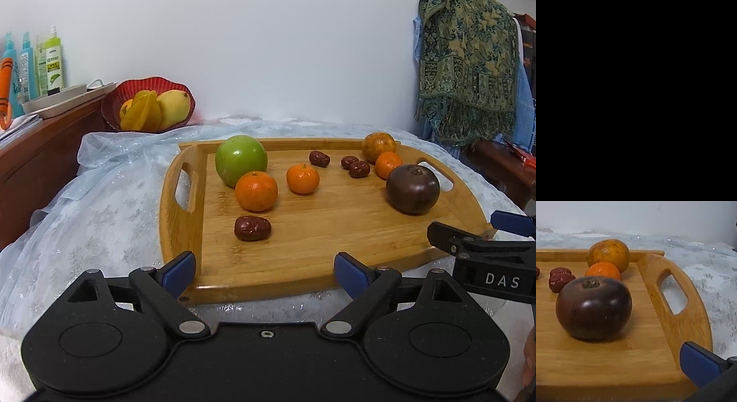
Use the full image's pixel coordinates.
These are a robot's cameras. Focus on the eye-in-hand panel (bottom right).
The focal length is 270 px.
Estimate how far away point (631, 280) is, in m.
0.333
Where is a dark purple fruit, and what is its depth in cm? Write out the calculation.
Pixel: (594, 307)
Edges: (555, 309), (632, 309)
Span in the image = 632 − 555 = 77 px
Actual span ≈ 6.4 cm
Depth = focal length × actual span / span in the image = 270 × 6.4 / 77 = 22.4 cm
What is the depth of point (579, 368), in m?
0.195
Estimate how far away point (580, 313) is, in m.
0.209
